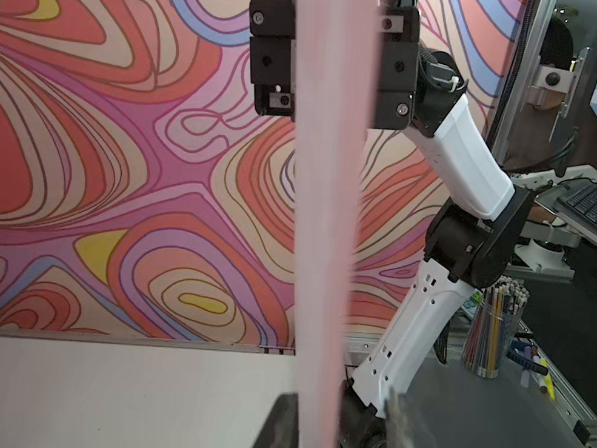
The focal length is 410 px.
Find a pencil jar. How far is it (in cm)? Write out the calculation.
Position in the image: (497, 315)
Opposite edges: (475, 373), (511, 278)
Size in pixels = sqrt((511 - 475)^2 + (373 - 278)^2) = 102 px
True size ≈ 20.3 cm
Distance = focal length * true size / size in pixels = 410 * 20.3 / 102 = 81.6 cm
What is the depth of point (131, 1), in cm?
61.3
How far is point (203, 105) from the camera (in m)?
0.677
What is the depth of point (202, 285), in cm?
78.8
